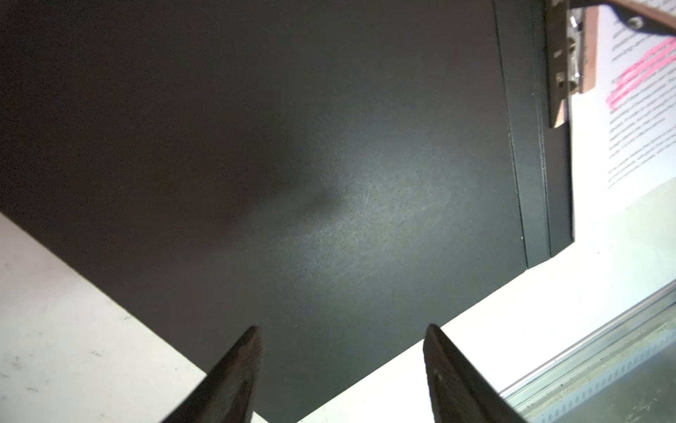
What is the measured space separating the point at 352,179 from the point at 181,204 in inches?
3.35

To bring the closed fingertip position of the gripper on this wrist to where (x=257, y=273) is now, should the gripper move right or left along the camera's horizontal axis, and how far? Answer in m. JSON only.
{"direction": "left", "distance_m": 0.046}

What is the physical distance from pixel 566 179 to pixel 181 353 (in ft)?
0.917

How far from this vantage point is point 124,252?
0.370ft

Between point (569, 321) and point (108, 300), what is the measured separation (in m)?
0.387

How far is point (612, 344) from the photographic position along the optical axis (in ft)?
0.960

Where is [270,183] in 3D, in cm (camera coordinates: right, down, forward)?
(-3.5, -1.2, 11.9)

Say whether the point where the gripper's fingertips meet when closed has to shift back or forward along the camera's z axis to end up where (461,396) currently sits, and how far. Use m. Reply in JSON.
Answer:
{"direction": "back", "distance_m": 0.027}

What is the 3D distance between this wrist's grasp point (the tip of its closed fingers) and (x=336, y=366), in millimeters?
101

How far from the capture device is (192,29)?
9.2cm

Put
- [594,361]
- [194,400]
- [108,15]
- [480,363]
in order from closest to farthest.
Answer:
[194,400]
[108,15]
[480,363]
[594,361]

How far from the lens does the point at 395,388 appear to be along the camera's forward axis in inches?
8.12

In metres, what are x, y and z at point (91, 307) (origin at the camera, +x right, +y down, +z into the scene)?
(-0.124, 0.046, 0.118)

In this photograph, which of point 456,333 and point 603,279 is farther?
point 603,279

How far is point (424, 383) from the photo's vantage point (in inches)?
8.50

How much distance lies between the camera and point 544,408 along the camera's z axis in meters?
0.302

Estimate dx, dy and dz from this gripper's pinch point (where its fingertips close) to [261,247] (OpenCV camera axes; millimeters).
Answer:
(-42, -31, 35)

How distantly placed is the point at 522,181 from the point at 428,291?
9.6 cm

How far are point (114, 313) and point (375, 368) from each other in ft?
0.569

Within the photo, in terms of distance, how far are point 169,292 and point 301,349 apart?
0.089 m

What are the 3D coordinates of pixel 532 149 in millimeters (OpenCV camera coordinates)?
(126, -36, 155)

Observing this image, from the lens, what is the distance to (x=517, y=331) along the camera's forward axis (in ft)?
0.749

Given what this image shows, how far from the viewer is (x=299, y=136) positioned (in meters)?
0.115

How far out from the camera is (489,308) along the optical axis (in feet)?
0.667

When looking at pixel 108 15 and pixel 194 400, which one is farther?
pixel 108 15

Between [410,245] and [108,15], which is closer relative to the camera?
[108,15]

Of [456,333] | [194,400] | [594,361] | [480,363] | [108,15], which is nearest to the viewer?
[194,400]
